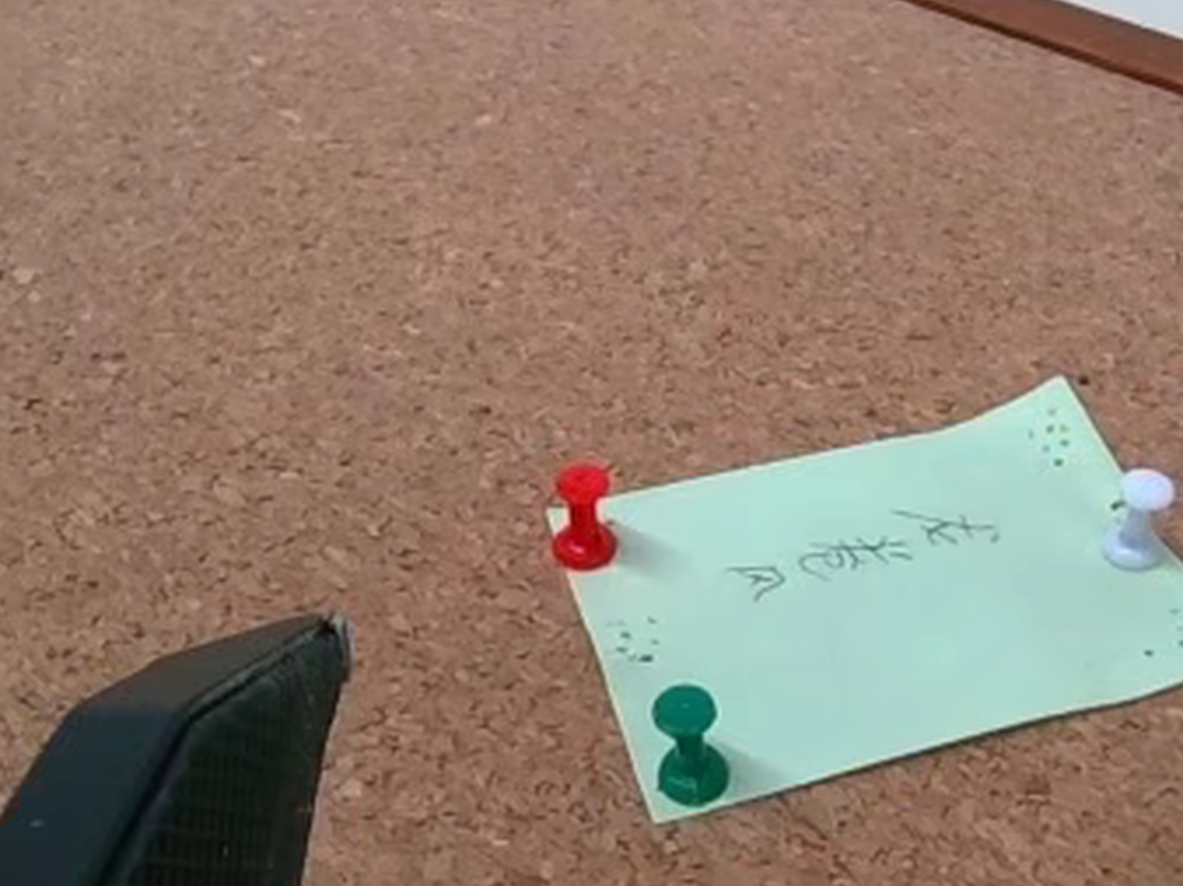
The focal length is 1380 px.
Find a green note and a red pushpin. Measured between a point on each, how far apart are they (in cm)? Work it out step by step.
Green note: pixel (890, 600), depth: about 17.1 cm
Red pushpin: pixel (579, 548), depth: about 17.6 cm
Offset across the image: about 4.0 cm
Depth offset = 17.6 - 17.1 = 0.5 cm
Distance = sqrt(offset across the image^2 + depth offset^2) = sqrt(4.0^2 + 0.5^2) = 4.0 cm
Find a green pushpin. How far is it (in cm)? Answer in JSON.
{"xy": [698, 775], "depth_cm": 15.2}
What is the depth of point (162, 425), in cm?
19.4
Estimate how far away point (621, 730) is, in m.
0.158
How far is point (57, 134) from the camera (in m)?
0.251
